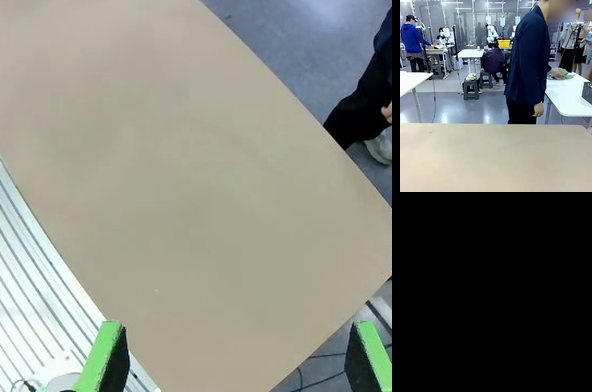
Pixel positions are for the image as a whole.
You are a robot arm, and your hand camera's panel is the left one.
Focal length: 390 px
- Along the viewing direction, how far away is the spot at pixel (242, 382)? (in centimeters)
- 65.0cm
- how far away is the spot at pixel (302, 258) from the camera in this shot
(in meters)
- 0.734m
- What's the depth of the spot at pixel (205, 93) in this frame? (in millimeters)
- 842mm
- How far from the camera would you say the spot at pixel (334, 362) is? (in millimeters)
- 1511mm
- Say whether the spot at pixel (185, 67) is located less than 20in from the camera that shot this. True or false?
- false
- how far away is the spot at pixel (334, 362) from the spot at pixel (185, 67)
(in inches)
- 52.6in
